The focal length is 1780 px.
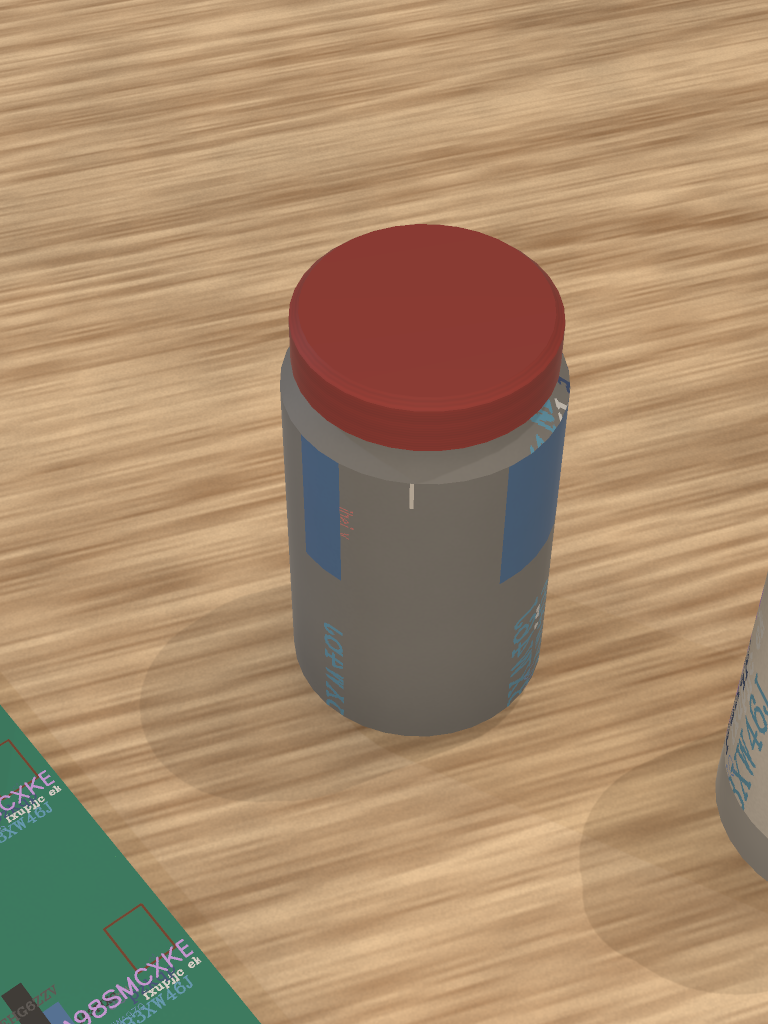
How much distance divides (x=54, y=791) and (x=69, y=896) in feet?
0.089

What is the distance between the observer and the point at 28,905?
377 mm

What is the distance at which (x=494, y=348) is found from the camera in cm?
35.1

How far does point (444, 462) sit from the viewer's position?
1.161 ft

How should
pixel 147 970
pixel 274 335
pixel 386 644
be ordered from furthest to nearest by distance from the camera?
pixel 274 335 → pixel 386 644 → pixel 147 970

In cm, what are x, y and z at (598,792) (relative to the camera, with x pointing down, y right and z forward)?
(6.6, 5.0, 41.7)

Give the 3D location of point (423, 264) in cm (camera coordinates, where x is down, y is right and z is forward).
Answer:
(-5.1, 0.8, 36.8)

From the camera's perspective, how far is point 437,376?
0.346 meters

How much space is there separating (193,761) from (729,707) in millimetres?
130

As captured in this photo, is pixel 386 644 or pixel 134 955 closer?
pixel 134 955

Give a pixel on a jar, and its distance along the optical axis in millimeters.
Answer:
(422,474), 354 millimeters

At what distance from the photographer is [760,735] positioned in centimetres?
37.6

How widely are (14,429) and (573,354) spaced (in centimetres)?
16.1

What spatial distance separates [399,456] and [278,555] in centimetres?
11.7

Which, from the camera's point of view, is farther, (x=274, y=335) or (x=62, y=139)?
(x=62, y=139)

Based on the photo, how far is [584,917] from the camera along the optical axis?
395mm

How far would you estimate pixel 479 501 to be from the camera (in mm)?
361

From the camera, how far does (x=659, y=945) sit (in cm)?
39.0
